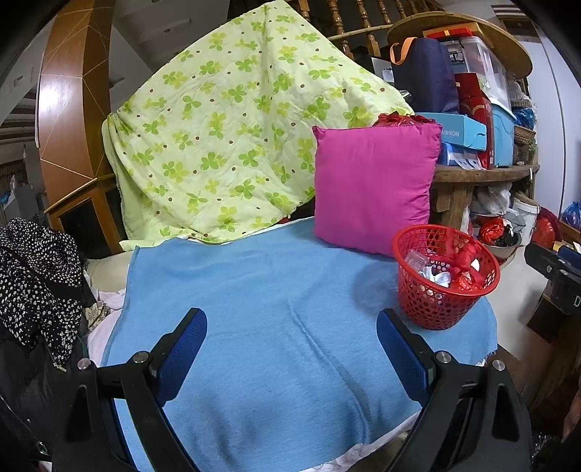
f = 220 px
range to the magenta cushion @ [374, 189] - 51.4 cm.
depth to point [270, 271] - 63.1 cm.
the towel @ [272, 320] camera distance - 46.0 cm.
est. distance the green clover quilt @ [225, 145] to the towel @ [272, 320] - 91.2 cm.
